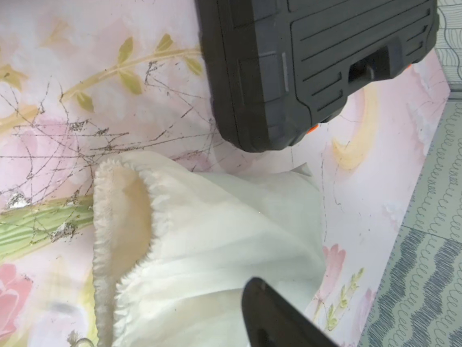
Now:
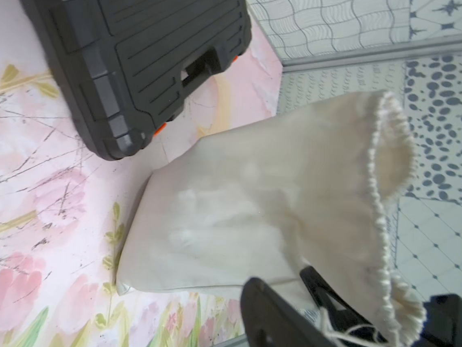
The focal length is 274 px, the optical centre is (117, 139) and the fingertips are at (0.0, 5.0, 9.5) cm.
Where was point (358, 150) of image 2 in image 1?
out of view
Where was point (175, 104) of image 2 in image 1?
[337, 103]
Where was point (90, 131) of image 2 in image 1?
[234, 115]
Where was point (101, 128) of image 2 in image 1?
[252, 112]
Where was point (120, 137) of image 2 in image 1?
[272, 127]
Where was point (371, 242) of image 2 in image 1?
out of view
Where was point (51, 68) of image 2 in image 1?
[201, 44]
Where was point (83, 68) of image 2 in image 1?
[250, 44]
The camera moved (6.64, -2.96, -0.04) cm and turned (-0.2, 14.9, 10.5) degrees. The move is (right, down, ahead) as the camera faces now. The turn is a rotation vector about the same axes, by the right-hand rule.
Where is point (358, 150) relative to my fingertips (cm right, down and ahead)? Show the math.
In image 1: out of view, so can't triangulate
Depth ~ 18.3 cm
Right of the camera = (x - centre x) * depth / focal length = (358 - 117) * 18.3 / 274 = 16.1 cm
Down from the camera = (y - centre y) * depth / focal length = (150 - 139) * 18.3 / 274 = 0.7 cm
Offset = (right, down, depth) - fingertips = (16.1, 0.7, 18.3) - (0.0, 5.0, 9.5) = (16.1, -4.3, 8.8) cm
Would the fingertips close on that exact spot? no
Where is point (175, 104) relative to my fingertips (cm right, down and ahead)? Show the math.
In image 1: (337, 103)
Lens distortion: small
Corrected for the turn = (337, 103) rotated by (0.2, -14.9, -10.5) degrees = (230, 79)
Disparity in x = 230 - 175 = 55 px
Pixels from centre = 230 - 117 = 113 px
Depth = (focal length * move right - pixels from centre * move ahead) / disparity = (274 * 6.64 - 113 * (-0.04)) / 55 = (1819.36 - (-4.52)) / 55 = 1823.88 / 55 = 33.2 cm
Right of the camera ~ 7.1 cm
Down from the camera ~ -4.0 cm
Offset = (right, down, depth) - fingertips = (7.1, -4.0, 33.2) - (0.0, 5.0, 9.5) = (7.1, -9.0, 23.7) cm
Would the fingertips close on that exact spot? no
